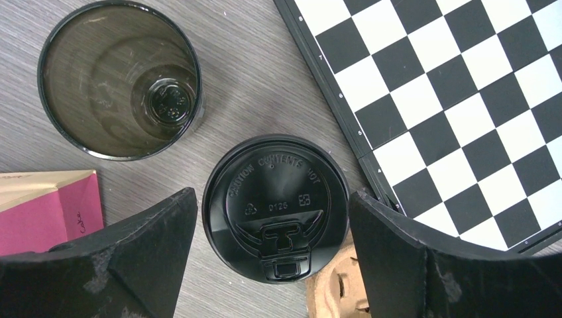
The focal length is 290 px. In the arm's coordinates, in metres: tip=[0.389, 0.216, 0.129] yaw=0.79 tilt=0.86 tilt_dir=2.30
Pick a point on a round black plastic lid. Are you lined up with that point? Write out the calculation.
Round black plastic lid: pixel (276, 223)
Going straight down, the gripper lands at: (271, 197)
Offset right in the image ≈ 0.002 m
Offset up in the image ≈ -0.012 m
Image right, in the arm's axes = (cos(yaw), sin(yaw)) = (cos(0.79), sin(0.79)) = (0.704, 0.710)
Image up, in the arm's axes = (-sin(yaw), cos(yaw)) = (-0.710, 0.704)
Move = offset right × image right + offset up × image up = 0.002 × (0.704, 0.710) + (-0.012) × (-0.710, 0.704) = (0.010, -0.007) m
New position = tip + move = (0.389, 0.216) + (0.010, -0.007) = (0.399, 0.209) m
Distance to move = √(0.010² + (-0.007)²) = 0.012 m
Lined up (within 0.02 m)? 0.012 < 0.02, so yes
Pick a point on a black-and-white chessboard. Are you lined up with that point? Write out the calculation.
Black-and-white chessboard: pixel (436, 69)
Going straight down, the gripper lands at: (271, 197)
Offset right in the image ≈ 0.147 m
Offset up in the image ≈ 0.096 m
Image right, in the arm's axes = (cos(yaw), sin(yaw)) = (cos(0.79), sin(0.79)) = (0.704, 0.710)
Image up, in the arm's axes = (-sin(yaw), cos(yaw)) = (-0.710, 0.704)
Move = offset right × image right + offset up × image up = 0.147 × (0.704, 0.710) + 0.096 × (-0.710, 0.704) = (0.035, 0.172) m
New position = tip + move = (0.389, 0.216) + (0.035, 0.172) = (0.424, 0.388) m
Distance to move = √(0.035² + 0.172²) = 0.176 m
Lined up (within 0.02 m)? 0.176 ≥ 0.02, so no
